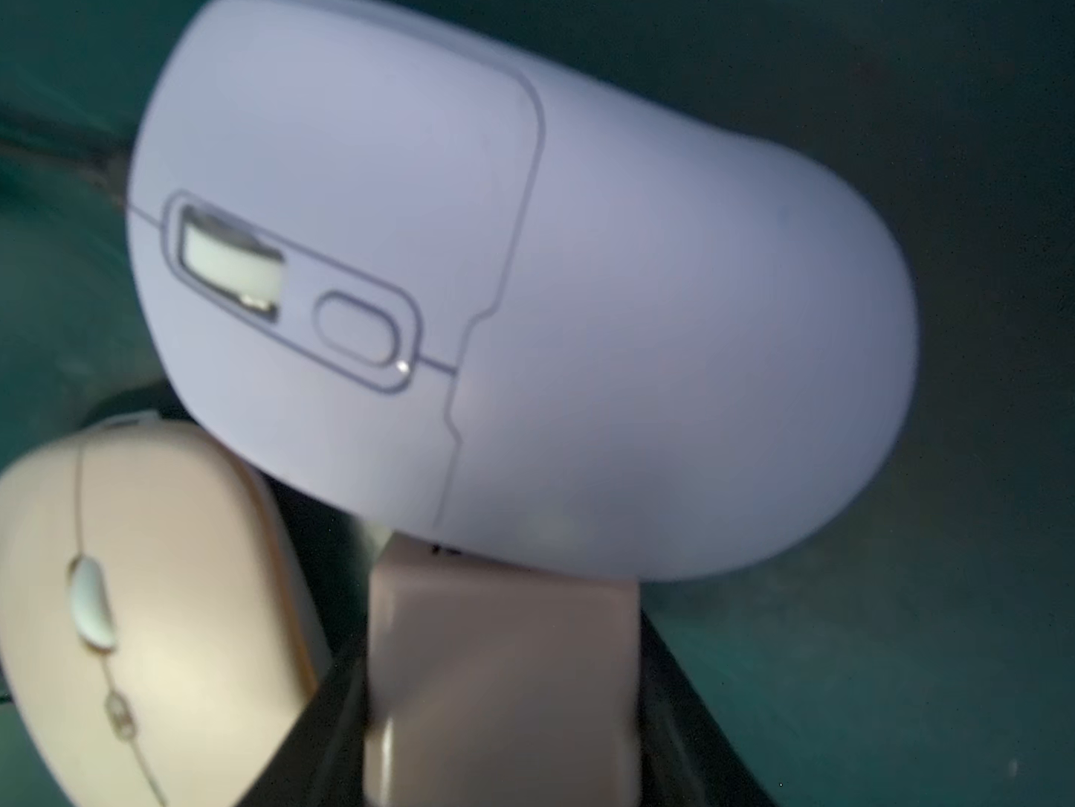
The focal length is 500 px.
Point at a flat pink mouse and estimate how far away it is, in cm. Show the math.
Location: (140, 600)
Opposite edges: (8, 685), (302, 571)
Apparent size = √((302 - 8)² + (685 - 571)²) = 315 px
True size ≈ 5.5 cm
Depth = focal length · true size / apparent size = 500 · 5.5 / 315 = 8.7 cm
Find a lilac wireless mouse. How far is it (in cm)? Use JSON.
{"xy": [512, 291], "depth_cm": 5.6}
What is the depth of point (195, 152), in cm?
5.9
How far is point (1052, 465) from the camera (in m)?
0.085
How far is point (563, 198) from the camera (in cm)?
5.6
